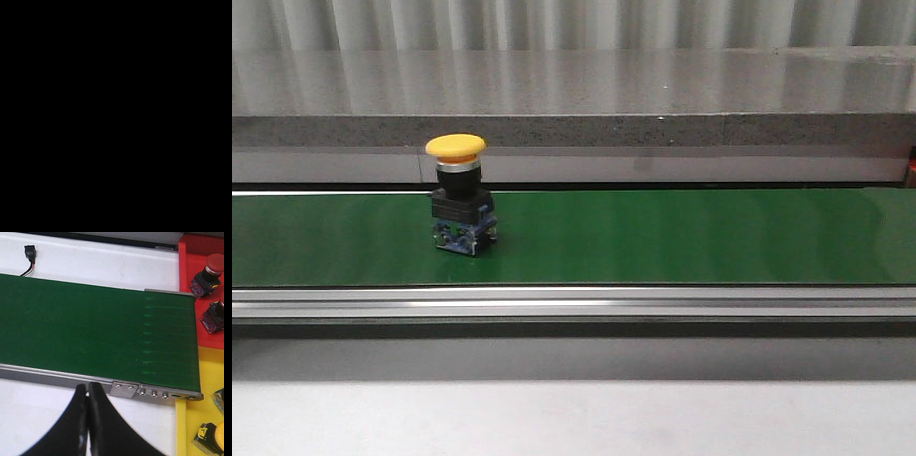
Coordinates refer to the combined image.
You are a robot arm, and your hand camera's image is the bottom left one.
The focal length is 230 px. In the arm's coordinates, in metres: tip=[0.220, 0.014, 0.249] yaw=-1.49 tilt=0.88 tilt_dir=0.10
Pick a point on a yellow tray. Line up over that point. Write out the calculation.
Yellow tray: pixel (210, 372)
Going straight down, the gripper lands at: (96, 440)
Error right in the image ≈ 0.183 m
Error up in the image ≈ 0.103 m
Image right, in the arm's axes = (cos(yaw), sin(yaw)) = (cos(-1.49), sin(-1.49)) = (0.081, -0.997)
Image up, in the arm's axes = (-sin(yaw), cos(yaw)) = (0.997, 0.081)
Move = error right * image right + error up * image up = 0.183 * (0.081, -0.997) + 0.103 * (0.997, 0.081) = (0.118, -0.174) m
Target = tip + move = (0.220, 0.014) + (0.118, -0.174) = (0.338, -0.160) m
Length of the move = sqrt(0.118^2 + (-0.174)^2) = 0.210 m
Lined up before the move (within 0.02 m)? 0.210 >= 0.02, so no
